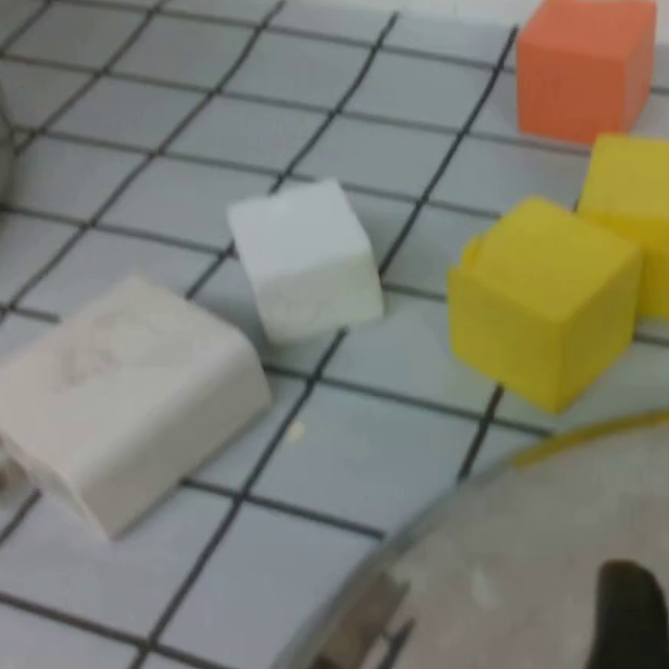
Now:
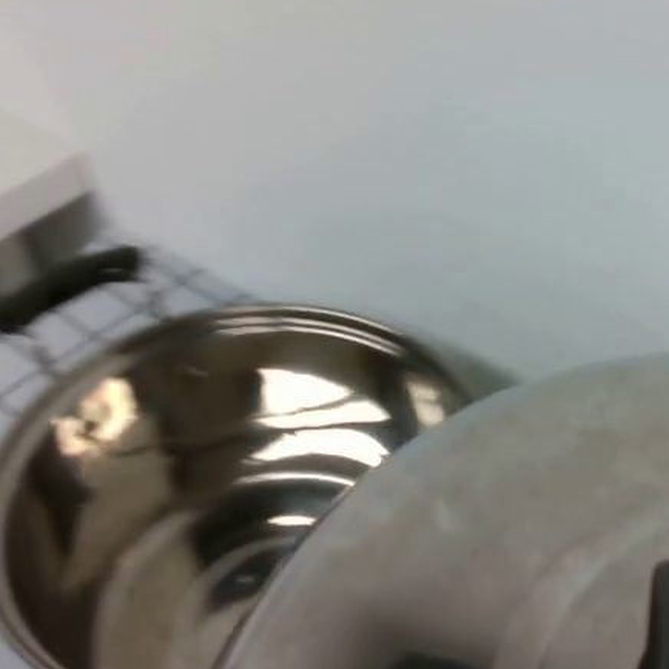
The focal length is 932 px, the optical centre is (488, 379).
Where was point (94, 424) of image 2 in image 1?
out of view
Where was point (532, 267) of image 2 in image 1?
out of view
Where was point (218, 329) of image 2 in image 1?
out of view
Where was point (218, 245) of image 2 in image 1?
out of view
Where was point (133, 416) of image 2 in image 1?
out of view
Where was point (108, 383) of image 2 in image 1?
out of view
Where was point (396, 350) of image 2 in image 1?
out of view
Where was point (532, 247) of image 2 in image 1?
out of view
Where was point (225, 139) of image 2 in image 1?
out of view
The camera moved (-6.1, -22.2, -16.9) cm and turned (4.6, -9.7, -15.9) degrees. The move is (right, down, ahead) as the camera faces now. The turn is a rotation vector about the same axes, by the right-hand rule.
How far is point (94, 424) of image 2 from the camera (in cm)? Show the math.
Match in image 1: out of view, so can't triangulate
Estimated depth ≈ 46.3 cm
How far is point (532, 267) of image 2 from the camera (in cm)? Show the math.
Match in image 1: out of view, so can't triangulate
Estimated depth ≈ 51.3 cm
